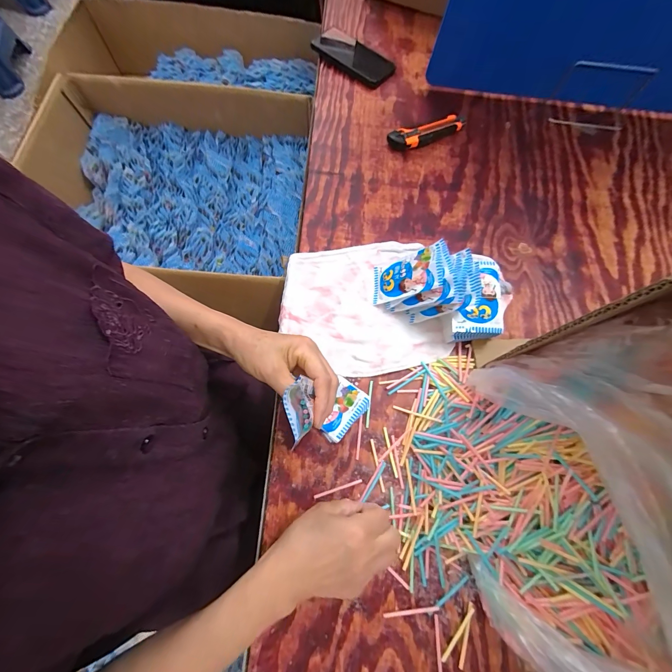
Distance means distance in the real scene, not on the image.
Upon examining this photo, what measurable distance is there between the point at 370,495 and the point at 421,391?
0.482 feet

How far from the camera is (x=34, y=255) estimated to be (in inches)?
8.08

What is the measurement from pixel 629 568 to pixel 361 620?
0.28 metres

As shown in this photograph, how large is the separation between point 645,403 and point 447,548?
25.2 cm

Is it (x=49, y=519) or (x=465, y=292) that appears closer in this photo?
(x=49, y=519)

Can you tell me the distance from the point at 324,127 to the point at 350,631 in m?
0.74

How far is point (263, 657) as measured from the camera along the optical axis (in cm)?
32.3

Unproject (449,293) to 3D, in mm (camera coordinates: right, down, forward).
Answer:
(143, -54, 390)

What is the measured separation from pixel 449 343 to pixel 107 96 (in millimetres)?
854

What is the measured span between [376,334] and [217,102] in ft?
2.02

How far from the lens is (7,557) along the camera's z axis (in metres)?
0.15

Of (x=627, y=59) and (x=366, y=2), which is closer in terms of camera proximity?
(x=627, y=59)

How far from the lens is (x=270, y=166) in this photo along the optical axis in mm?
690

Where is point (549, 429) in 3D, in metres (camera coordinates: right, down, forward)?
(0.251, 0.110, 0.362)

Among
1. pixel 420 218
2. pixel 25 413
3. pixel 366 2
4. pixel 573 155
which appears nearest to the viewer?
pixel 25 413

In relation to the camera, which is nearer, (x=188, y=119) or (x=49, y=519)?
(x=49, y=519)

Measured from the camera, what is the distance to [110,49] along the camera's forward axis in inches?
35.11

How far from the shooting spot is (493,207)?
523 millimetres

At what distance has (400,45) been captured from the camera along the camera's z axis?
2.123ft

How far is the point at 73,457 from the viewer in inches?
7.39

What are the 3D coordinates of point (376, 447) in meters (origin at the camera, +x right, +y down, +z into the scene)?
(0.052, 0.145, 0.397)

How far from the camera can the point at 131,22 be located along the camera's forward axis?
0.87 metres

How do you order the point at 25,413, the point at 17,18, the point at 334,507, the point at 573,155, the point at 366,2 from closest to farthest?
1. the point at 25,413
2. the point at 334,507
3. the point at 573,155
4. the point at 366,2
5. the point at 17,18
